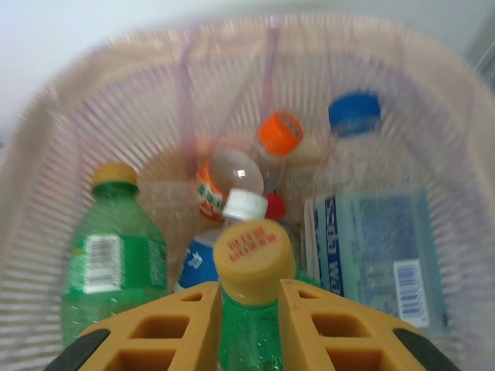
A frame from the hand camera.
### narrower than 0.66 inches, the cap at (281,134)?
No.

### how far is the bottle at (116,273) from the cap at (281,134) in real life
Answer in a sentence.
My estimate is 5.5 inches.

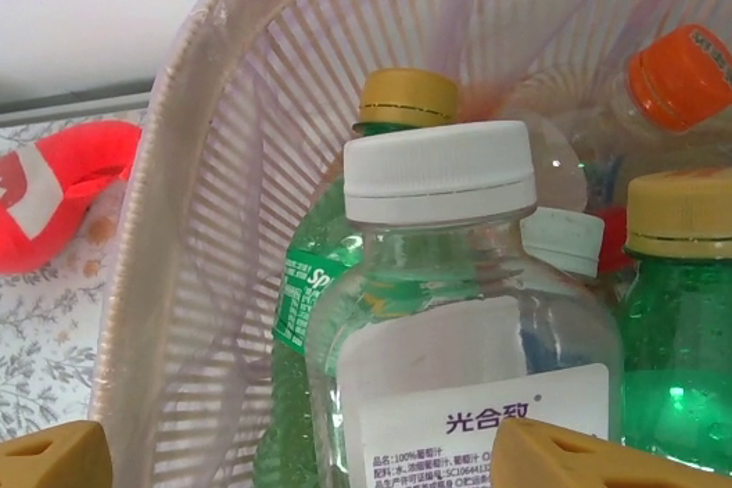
### how far is the cap at (467,172) from the green bottle at (399,97) in real life
Answer in a sentence.
My estimate is 1.4 inches.

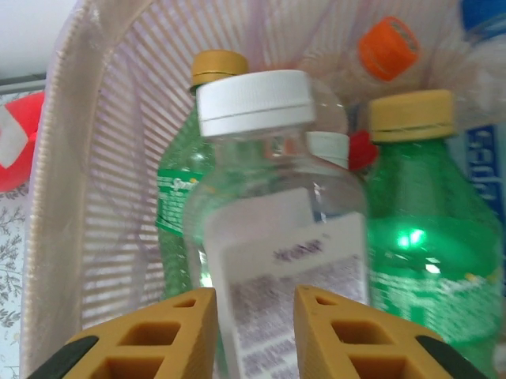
### how far is the cap at (421,114) from the bottle at (435,233) in real life
Answer in a sentence.
My estimate is 1.8 inches.

